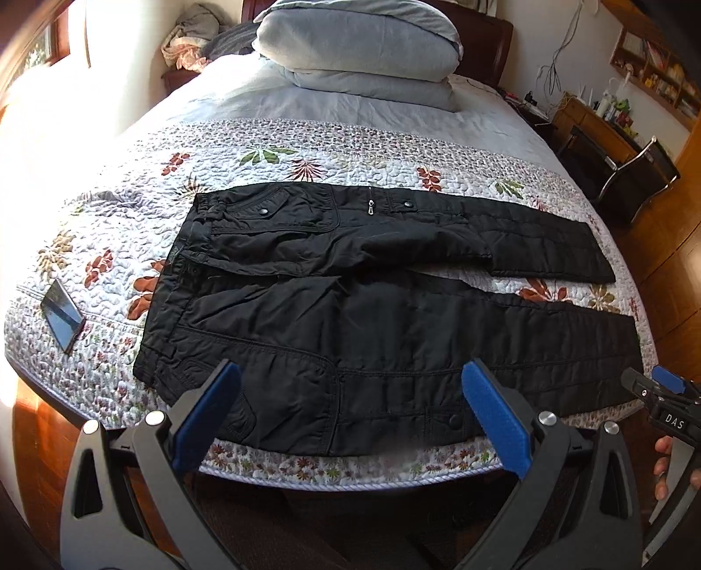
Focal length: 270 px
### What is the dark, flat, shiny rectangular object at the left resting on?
It is resting on the floral cover of the bed.

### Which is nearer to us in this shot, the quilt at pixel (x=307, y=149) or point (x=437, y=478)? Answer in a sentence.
Of the two, the quilt at pixel (x=307, y=149) and point (x=437, y=478), the one nearest the camera is point (x=437, y=478).

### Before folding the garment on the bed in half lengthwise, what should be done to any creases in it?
Smooth them out flat

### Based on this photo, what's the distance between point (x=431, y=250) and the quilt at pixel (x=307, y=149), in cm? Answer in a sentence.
The distance separating point (x=431, y=250) and the quilt at pixel (x=307, y=149) is roughly 42.1 centimetres.

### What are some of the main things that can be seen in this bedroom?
Bed, black pants, folded bedding, phone-like dark slab, chair, wall shelf

